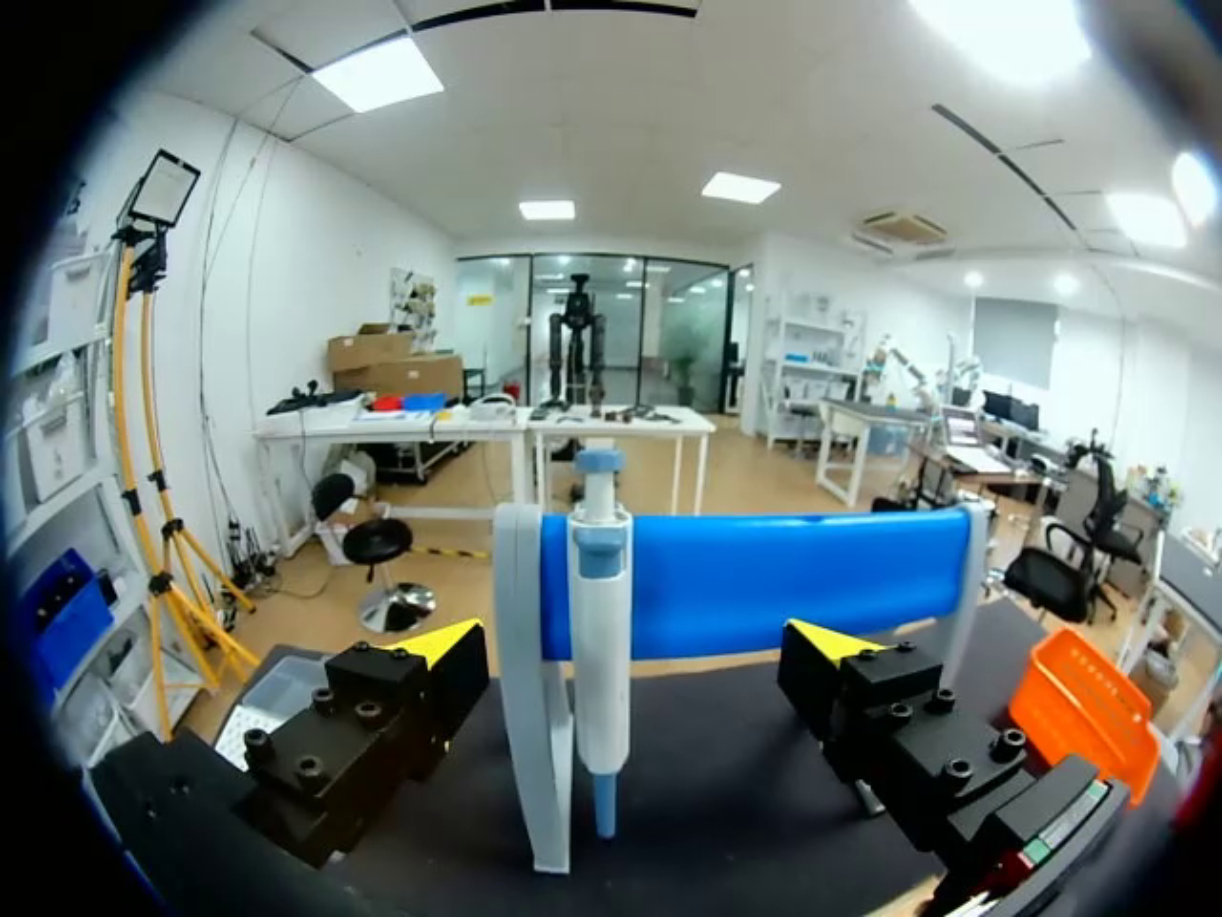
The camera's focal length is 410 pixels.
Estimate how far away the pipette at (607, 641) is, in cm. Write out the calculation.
True span ≈ 2.3 cm
Opposite edges: (571, 641), (631, 641)
Apparent span = 631 − 571 = 60 px
Depth = focal length × true span / apparent span = 410 × 2.3 / 60 = 15.7 cm
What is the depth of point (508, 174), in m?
2.737
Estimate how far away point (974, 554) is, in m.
0.192
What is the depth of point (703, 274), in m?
5.261
